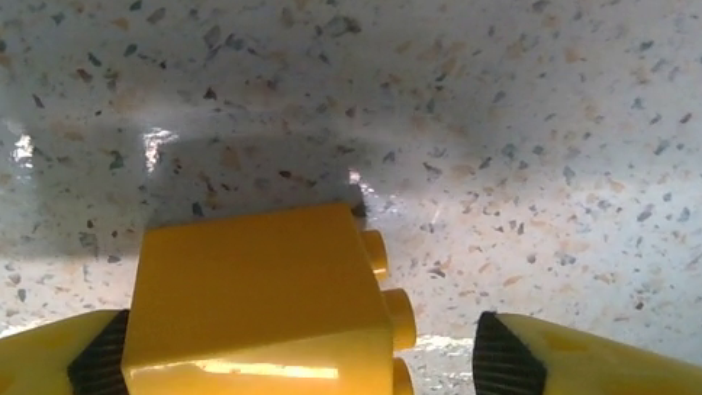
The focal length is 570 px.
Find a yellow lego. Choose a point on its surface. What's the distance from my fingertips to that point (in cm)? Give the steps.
Where the fingertips would meet: pixel (306, 340), depth ~ 9.3 cm
Yellow lego: pixel (261, 369), depth ~ 8.0 cm
Ahead = object depth - fingertip depth = 8.0 - 9.3 = -1.3 cm
Right of the fingertips ~ -0.7 cm
Down from the fingertips ~ -0.1 cm
Distance = sqrt(ahead**2 + right**2 + down**2) = sqrt((-1.3)**2 + (-0.7)**2 + (-0.1)**2) = 1.5 cm
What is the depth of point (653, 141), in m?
0.11
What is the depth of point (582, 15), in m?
0.10
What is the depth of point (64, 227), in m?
0.10
